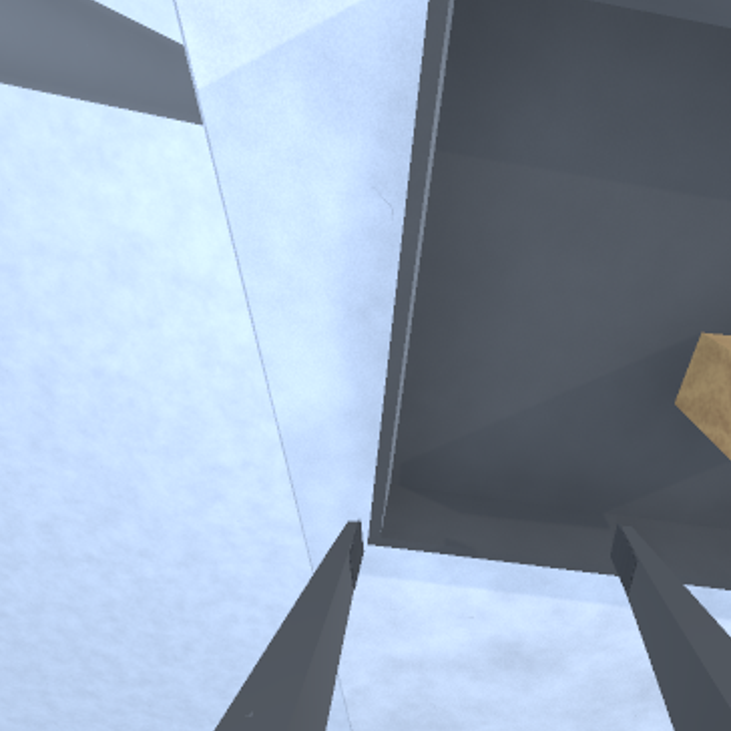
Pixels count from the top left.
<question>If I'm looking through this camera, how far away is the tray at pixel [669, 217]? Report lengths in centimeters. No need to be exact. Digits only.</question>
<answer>13</answer>
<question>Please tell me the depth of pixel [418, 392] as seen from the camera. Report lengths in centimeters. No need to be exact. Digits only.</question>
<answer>18</answer>
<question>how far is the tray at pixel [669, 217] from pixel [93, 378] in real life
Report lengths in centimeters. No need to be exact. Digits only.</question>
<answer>131</answer>
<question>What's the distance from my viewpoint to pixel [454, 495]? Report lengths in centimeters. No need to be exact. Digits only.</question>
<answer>19</answer>
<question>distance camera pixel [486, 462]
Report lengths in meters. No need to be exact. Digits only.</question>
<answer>0.19</answer>
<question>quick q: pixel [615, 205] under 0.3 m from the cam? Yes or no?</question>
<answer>Yes.</answer>
